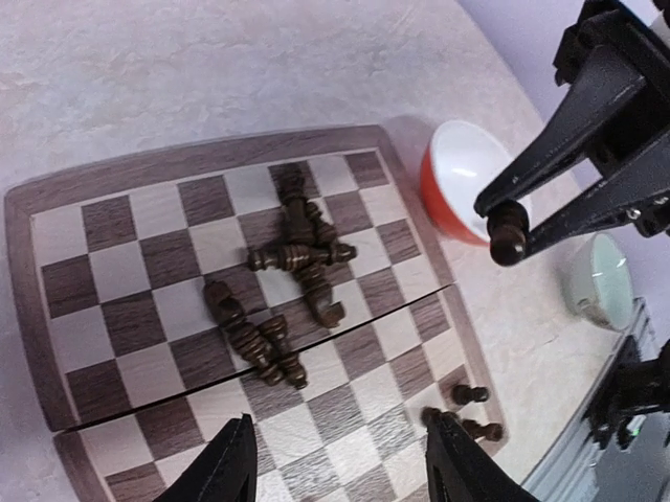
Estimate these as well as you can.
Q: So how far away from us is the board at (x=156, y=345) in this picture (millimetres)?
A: Approx. 176 mm
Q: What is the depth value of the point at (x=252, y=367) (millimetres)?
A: Approx. 195 mm
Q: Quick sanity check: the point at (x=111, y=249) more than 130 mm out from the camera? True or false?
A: True
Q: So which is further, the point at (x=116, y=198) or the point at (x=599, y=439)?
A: The point at (x=599, y=439)
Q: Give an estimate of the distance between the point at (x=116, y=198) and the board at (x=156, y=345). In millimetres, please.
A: Approx. 89 mm
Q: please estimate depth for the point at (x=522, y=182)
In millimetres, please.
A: Approx. 108 mm
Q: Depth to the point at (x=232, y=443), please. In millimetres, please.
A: Approx. 78 mm
